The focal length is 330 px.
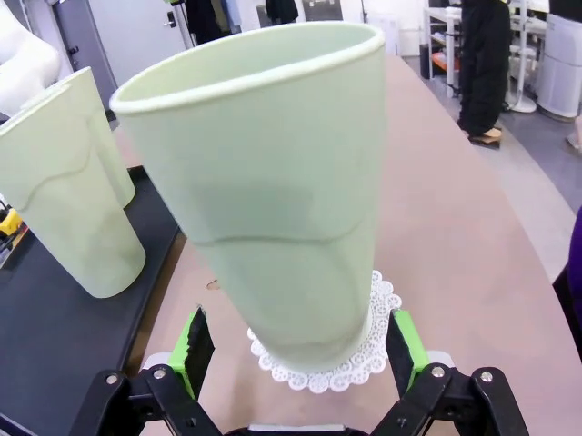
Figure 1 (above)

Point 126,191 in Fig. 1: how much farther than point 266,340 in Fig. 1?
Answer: about 7.7 inches
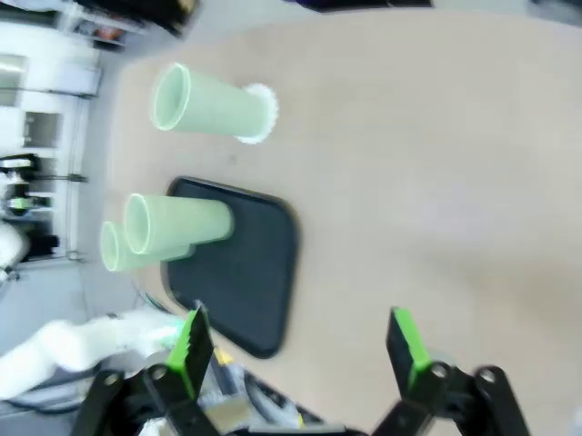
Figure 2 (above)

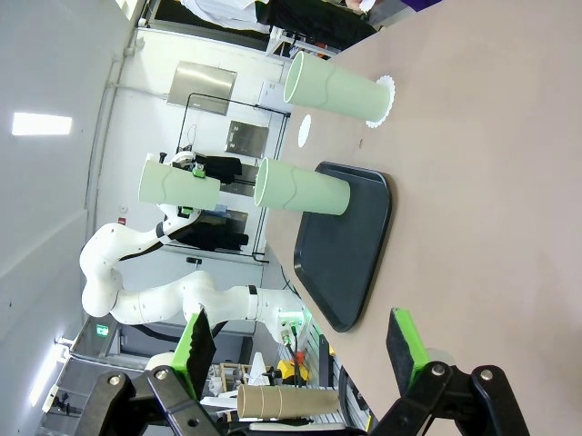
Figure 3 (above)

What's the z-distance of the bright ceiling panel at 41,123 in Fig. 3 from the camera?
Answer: about 82.1 inches
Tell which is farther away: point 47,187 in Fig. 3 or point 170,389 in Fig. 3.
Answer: point 47,187 in Fig. 3
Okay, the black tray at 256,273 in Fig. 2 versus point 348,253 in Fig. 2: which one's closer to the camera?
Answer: point 348,253 in Fig. 2
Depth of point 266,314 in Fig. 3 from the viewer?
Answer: about 39.9 inches
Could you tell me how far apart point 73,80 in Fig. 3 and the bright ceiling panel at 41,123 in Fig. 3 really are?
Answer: about 26.0 inches
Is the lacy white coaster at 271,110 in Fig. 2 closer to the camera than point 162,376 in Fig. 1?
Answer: no
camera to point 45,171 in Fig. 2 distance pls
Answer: about 120.2 inches
